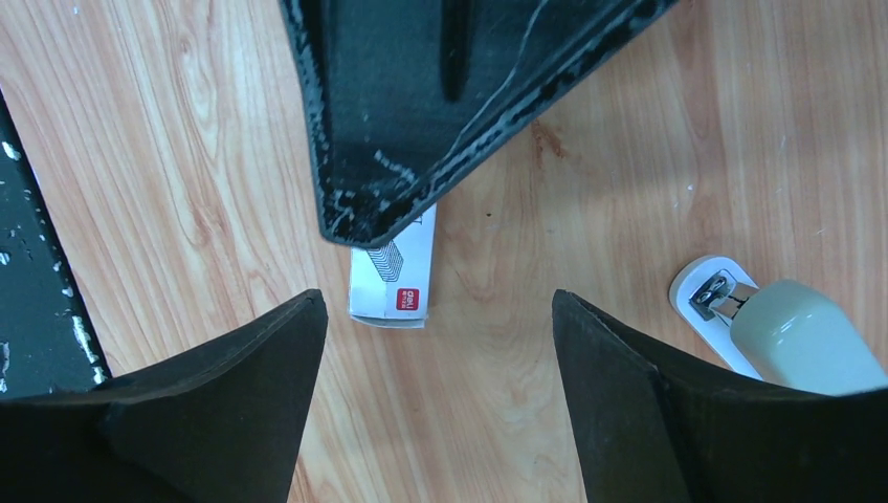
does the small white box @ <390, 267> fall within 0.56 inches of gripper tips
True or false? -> False
